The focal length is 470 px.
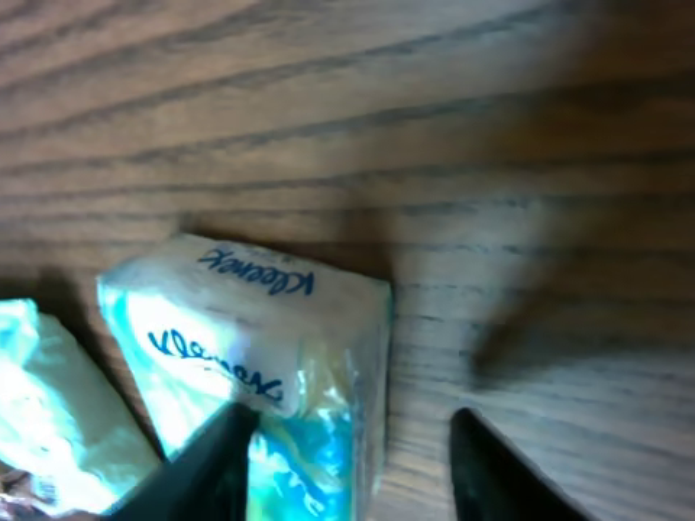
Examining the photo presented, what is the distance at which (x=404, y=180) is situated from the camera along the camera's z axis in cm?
7.9

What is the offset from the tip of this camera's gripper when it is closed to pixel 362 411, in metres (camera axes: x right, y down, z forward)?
(0.000, -0.005, -0.004)

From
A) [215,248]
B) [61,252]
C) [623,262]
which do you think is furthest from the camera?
[61,252]

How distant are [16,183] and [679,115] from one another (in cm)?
14.4

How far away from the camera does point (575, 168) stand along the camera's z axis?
68 mm

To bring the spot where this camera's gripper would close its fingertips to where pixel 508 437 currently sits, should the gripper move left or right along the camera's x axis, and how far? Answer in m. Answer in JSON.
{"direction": "right", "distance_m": 0.034}

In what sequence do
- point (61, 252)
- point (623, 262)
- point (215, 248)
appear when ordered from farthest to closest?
point (61, 252)
point (215, 248)
point (623, 262)

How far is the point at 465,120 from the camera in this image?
0.070 metres

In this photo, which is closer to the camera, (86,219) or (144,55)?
(144,55)

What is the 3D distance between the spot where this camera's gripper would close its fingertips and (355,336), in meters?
0.025

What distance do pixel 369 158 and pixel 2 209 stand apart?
0.113 m

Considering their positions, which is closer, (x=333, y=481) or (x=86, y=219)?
(x=333, y=481)

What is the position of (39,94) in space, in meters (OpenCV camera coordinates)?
(-0.066, -0.036, 0.102)

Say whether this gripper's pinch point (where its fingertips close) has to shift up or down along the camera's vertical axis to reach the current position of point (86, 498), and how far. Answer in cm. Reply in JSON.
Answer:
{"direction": "down", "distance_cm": 5.7}

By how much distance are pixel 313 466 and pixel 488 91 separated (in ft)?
0.243

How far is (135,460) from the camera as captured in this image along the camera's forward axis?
0.170 m

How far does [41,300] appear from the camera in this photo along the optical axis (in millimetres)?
153

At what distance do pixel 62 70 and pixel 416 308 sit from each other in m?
0.086

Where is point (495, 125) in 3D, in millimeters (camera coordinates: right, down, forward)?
(22, -20, 69)

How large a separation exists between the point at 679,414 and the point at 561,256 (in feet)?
0.130

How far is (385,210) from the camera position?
8.4 cm

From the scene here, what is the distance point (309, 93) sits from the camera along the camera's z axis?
0.077 m

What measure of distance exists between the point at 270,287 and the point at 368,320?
20mm

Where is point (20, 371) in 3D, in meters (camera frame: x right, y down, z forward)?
(-0.092, 0.031, 0.134)

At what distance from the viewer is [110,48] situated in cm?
8.8

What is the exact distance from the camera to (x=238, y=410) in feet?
0.294

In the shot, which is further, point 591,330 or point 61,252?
point 61,252
